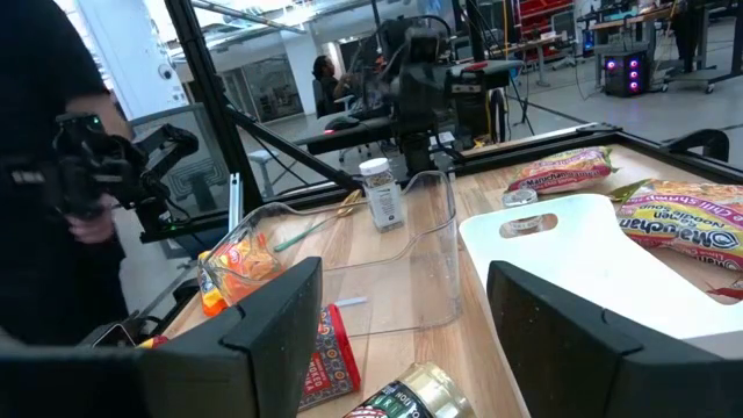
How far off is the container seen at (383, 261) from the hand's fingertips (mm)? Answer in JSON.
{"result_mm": 399}

